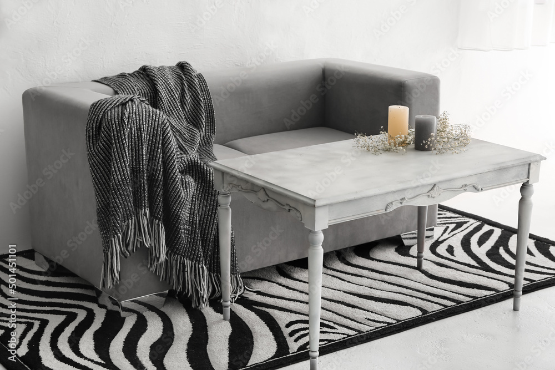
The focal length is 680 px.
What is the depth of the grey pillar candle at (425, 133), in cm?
210.7
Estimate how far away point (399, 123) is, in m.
2.164
